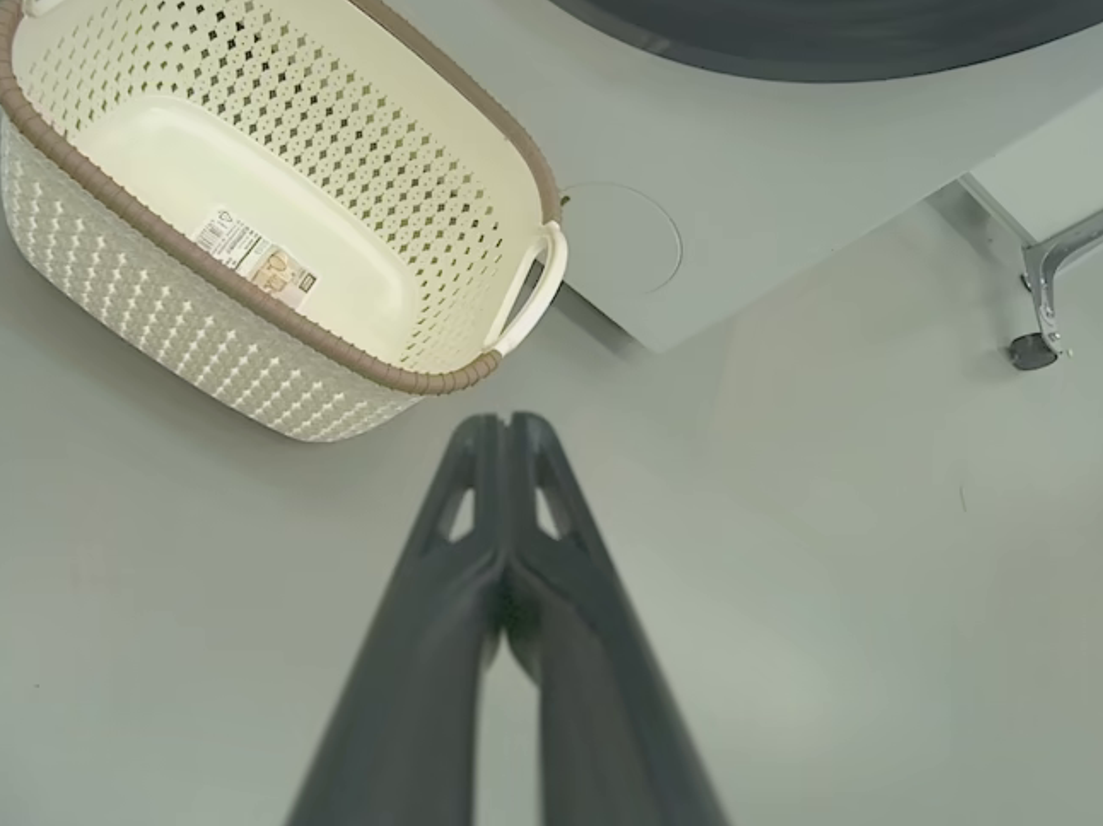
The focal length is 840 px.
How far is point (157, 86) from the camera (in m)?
0.549
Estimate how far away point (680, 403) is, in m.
0.717
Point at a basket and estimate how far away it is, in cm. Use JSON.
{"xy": [94, 232], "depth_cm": 38.6}
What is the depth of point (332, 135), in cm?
56.8
